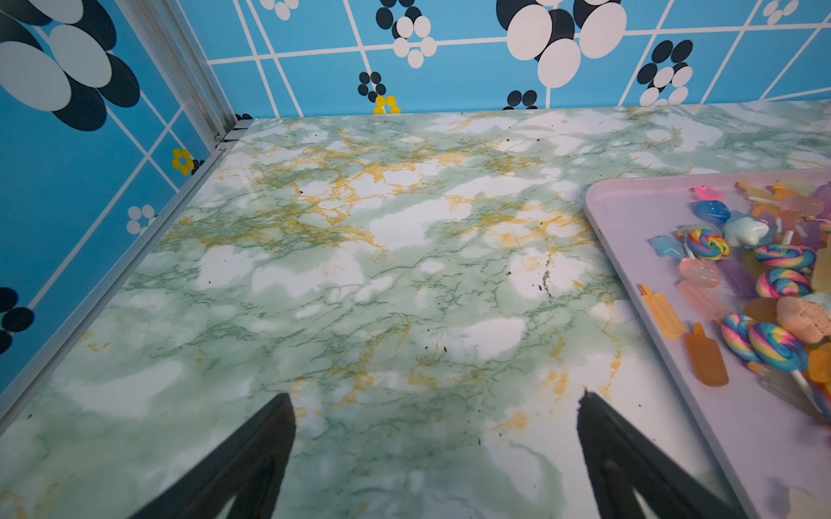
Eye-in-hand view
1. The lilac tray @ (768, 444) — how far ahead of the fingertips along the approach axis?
0.025 meters.
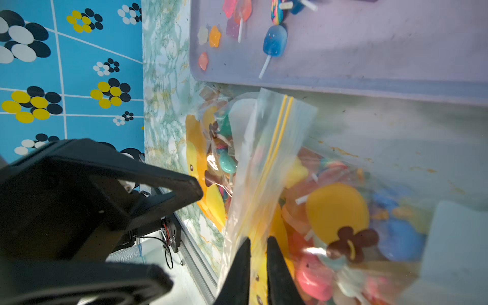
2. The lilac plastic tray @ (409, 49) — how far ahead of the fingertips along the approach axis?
0.039 meters.
